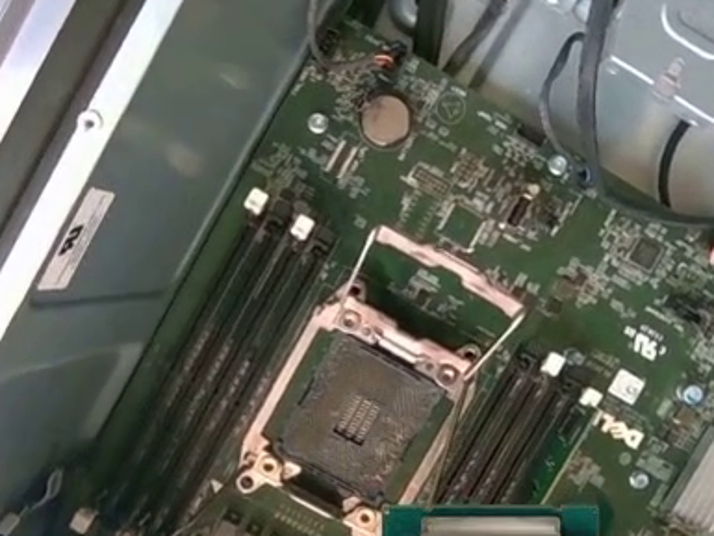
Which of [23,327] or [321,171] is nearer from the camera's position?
[23,327]

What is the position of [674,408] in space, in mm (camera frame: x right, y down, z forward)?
(141, 62, 308)

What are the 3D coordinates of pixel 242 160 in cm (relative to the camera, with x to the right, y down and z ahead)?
(-4.6, -4.3, 31.3)

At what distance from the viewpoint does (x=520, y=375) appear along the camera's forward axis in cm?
30.5

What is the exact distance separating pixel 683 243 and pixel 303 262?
16.5cm

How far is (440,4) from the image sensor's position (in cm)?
32.3

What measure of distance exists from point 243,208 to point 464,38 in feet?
0.407

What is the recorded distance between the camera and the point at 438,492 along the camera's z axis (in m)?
0.309

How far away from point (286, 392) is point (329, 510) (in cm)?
5.4

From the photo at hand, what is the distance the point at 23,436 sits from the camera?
25.8 centimetres

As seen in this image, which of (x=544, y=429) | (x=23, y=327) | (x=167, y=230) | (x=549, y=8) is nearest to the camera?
(x=23, y=327)

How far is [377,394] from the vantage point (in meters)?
0.312

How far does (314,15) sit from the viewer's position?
0.282 metres

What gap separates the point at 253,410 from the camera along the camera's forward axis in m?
0.320

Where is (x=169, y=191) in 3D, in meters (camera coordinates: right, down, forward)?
(-0.062, -0.025, 0.259)

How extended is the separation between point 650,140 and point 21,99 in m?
0.253

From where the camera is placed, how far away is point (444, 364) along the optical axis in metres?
0.307

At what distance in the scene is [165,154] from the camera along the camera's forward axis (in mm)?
238

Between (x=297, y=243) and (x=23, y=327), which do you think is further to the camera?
(x=297, y=243)

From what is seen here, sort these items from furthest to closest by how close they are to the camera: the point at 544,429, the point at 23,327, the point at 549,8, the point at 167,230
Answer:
the point at 549,8 → the point at 544,429 → the point at 167,230 → the point at 23,327

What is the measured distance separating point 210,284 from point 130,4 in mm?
162

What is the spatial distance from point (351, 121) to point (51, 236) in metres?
0.169

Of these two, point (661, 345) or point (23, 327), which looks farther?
point (661, 345)
